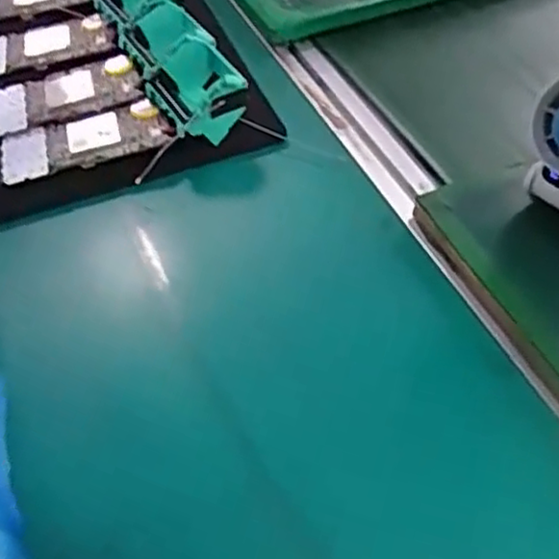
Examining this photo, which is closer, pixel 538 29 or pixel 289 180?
pixel 289 180

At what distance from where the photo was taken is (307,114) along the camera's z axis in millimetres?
582

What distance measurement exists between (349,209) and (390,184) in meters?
0.039

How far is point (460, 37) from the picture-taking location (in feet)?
2.256

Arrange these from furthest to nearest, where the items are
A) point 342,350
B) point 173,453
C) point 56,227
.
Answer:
point 56,227 → point 342,350 → point 173,453

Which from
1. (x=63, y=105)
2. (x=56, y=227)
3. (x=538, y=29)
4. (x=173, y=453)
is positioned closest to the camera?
(x=173, y=453)

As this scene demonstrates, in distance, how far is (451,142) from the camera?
1.807 ft

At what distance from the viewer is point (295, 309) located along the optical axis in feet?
1.605

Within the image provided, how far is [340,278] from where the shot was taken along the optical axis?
0.492 meters

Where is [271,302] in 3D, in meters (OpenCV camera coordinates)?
(-0.006, 0.018, 0.494)

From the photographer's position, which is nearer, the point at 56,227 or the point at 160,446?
the point at 160,446

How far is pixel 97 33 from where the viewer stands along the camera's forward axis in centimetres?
62.3

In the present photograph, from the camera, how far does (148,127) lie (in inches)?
21.20

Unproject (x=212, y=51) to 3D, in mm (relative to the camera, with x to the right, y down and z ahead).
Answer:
(-54, -180, 556)

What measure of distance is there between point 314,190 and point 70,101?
0.221 meters

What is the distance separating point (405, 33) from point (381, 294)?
0.325 m

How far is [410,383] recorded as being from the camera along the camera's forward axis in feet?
1.406

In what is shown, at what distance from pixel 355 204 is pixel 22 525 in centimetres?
31.8

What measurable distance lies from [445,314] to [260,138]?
0.213 m

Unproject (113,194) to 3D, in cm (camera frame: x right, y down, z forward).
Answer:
(-12.7, -6.3, 52.0)

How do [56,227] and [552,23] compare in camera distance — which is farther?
[552,23]

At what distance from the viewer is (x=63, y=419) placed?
420 millimetres

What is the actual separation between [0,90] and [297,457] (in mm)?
410
